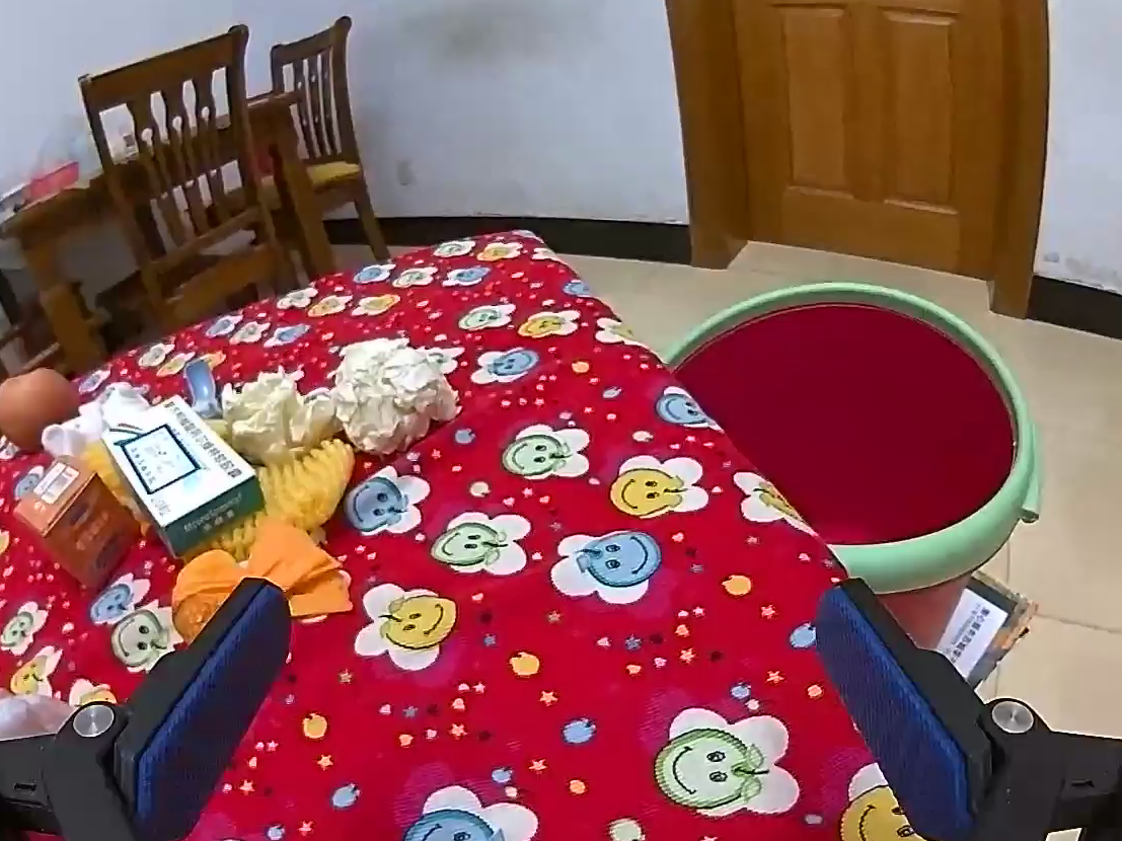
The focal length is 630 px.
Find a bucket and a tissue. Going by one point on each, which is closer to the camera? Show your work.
Bucket: pixel (868, 401), depth: about 42.7 cm
Tissue: pixel (389, 392), depth: about 27.7 cm
Compare the depths: 27.7 < 42.7
Closer to the camera: tissue
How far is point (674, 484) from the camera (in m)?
0.248
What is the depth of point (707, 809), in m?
0.137
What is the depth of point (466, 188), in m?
2.107
